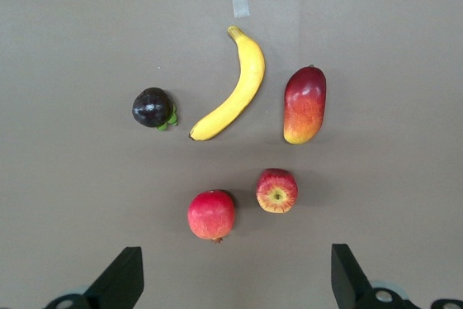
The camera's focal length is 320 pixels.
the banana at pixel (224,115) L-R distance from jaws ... left 43 millimeters
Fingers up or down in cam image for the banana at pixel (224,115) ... up
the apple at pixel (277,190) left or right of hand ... right
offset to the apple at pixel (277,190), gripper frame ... right 38 millimeters, then down 57 millimeters, then forward 326 millimeters
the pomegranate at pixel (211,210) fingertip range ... 349 millimeters
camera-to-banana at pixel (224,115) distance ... 496 millimeters
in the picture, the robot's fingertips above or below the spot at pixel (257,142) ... below
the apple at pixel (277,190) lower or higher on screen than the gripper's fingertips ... higher
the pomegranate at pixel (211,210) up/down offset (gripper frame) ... down 90 millimeters
